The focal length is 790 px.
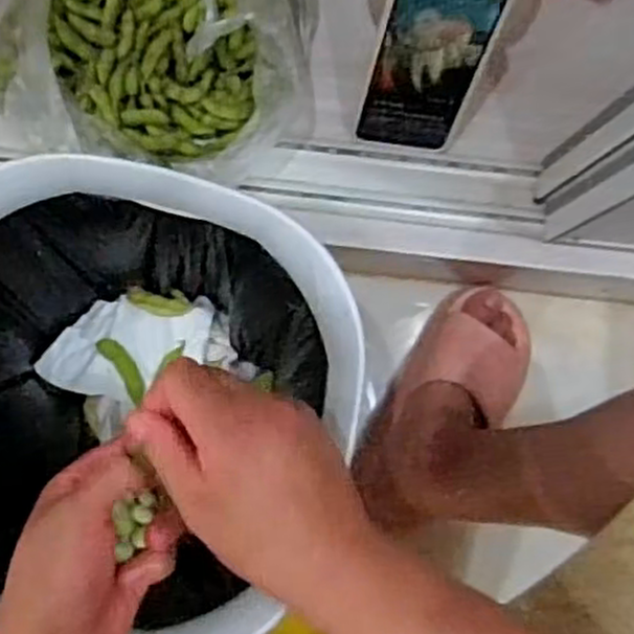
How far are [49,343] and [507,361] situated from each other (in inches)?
15.56

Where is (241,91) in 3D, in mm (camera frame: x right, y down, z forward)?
(-59, -173, 606)

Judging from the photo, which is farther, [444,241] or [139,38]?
[444,241]

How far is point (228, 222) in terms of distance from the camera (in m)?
0.465

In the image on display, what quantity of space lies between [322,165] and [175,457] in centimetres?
35.8

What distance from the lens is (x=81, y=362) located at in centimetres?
58.2

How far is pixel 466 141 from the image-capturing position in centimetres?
65.2

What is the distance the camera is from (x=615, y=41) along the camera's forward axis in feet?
2.217

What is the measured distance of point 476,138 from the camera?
65.2 cm

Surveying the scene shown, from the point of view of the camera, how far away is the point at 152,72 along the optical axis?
58.6cm

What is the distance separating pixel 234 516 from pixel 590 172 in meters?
0.385

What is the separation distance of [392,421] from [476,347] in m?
0.096

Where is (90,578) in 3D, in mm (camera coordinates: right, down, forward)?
(-103, 118, 346)

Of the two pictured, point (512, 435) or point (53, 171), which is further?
point (512, 435)

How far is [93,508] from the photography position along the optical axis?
35.2cm

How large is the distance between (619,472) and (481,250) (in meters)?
0.231

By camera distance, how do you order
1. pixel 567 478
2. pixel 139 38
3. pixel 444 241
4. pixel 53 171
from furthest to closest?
pixel 444 241 → pixel 139 38 → pixel 567 478 → pixel 53 171

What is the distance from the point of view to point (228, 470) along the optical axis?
0.323 meters

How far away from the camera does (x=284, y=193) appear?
0.637 meters

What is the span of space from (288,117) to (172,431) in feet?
1.051

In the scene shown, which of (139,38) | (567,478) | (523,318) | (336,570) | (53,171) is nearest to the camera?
(336,570)

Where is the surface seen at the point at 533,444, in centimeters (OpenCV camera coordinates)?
(13.9, 8.3, 53.3)
